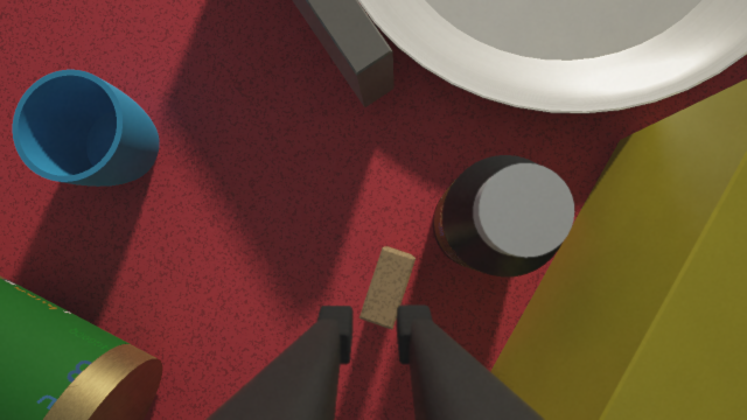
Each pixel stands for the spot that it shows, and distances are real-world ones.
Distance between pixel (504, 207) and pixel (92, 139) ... 22.7 centimetres
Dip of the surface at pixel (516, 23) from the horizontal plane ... 0°
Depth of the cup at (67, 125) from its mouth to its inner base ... 4.3 centimetres
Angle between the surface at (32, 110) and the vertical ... 0°
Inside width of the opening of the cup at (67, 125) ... 4.6 centimetres
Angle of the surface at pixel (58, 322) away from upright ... 10°
